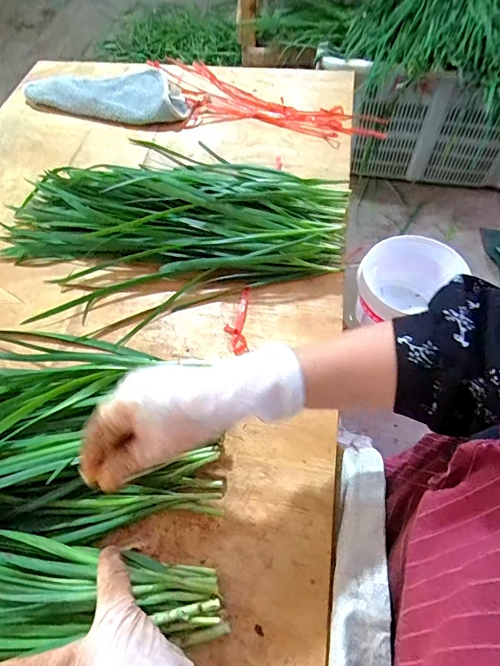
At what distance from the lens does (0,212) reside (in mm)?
580

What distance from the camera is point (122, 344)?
17.92 inches

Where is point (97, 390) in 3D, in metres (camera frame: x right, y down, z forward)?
(-0.148, 0.056, 0.396)

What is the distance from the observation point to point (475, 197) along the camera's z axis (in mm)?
1405

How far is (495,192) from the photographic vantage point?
140.7cm

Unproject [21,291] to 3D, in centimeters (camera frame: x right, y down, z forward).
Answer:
(-28.2, -5.1, 50.5)

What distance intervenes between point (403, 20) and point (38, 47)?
1664 millimetres

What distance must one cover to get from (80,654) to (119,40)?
7.603 feet

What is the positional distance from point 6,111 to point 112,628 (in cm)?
80.6

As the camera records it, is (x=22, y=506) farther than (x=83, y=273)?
No

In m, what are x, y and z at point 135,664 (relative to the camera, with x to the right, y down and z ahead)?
(-0.068, 0.196, 0.242)

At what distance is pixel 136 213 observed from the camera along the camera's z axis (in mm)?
514

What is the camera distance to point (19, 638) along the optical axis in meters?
0.29

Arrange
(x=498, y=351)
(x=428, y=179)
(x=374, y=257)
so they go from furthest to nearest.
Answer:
1. (x=428, y=179)
2. (x=374, y=257)
3. (x=498, y=351)

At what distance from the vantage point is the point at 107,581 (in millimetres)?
284

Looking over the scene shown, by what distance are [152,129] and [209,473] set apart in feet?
1.81

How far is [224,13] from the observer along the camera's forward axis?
1.89 m

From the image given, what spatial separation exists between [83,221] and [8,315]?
148 mm

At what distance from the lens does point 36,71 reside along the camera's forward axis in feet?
2.60

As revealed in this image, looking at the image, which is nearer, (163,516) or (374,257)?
(163,516)

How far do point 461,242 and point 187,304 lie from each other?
40.69 inches

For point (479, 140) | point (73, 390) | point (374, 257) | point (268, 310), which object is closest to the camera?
point (73, 390)

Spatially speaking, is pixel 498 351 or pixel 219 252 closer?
pixel 498 351
